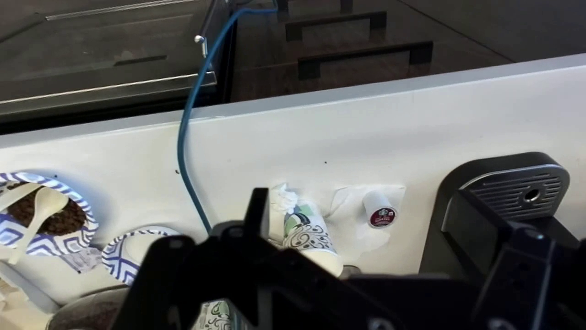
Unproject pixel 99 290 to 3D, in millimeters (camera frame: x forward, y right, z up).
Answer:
(611, -356, -227)

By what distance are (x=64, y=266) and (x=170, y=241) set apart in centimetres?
59.4

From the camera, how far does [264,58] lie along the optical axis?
642 millimetres

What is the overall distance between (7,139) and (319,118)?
410 mm

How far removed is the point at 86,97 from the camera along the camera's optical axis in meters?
0.46

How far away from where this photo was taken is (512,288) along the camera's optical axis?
8.4 cm

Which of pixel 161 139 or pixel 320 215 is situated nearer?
pixel 161 139

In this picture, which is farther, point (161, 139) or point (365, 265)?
point (365, 265)

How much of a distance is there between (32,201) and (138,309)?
0.51 meters

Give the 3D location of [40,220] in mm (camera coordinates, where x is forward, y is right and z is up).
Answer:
(464, -351, -75)

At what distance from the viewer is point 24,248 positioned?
47.7 centimetres

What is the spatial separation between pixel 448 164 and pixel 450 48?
22.6 centimetres

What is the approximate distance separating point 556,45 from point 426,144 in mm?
315

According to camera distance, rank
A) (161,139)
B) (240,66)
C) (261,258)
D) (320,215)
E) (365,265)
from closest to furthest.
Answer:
1. (261,258)
2. (161,139)
3. (320,215)
4. (240,66)
5. (365,265)

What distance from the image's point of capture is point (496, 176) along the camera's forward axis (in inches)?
19.68

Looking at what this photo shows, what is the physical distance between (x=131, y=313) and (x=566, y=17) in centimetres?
93.7

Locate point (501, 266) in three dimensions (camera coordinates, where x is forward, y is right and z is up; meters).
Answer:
(0.092, 0.056, -0.027)

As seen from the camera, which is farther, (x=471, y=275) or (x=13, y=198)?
(x=471, y=275)

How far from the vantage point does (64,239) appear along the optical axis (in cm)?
49.8

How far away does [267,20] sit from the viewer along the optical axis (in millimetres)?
888

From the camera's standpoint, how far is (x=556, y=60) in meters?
0.47

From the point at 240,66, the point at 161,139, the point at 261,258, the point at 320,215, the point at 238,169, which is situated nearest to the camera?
the point at 261,258

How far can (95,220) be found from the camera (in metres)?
0.51
